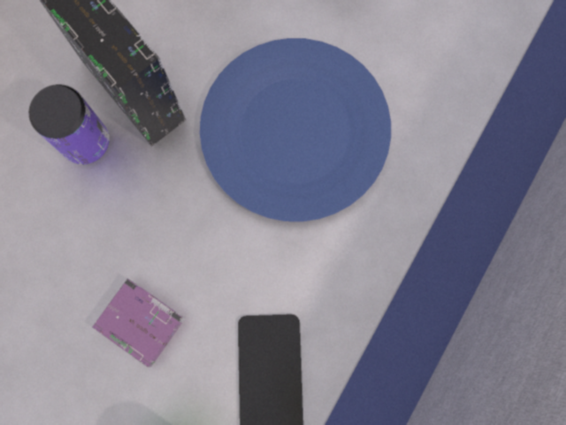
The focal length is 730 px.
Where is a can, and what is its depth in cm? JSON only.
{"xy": [68, 124], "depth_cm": 83.1}
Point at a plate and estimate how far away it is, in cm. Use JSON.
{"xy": [295, 129], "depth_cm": 95.1}
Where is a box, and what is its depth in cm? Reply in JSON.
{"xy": [120, 63], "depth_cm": 75.7}
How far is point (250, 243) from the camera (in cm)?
92.5
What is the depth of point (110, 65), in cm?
75.6
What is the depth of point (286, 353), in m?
0.890
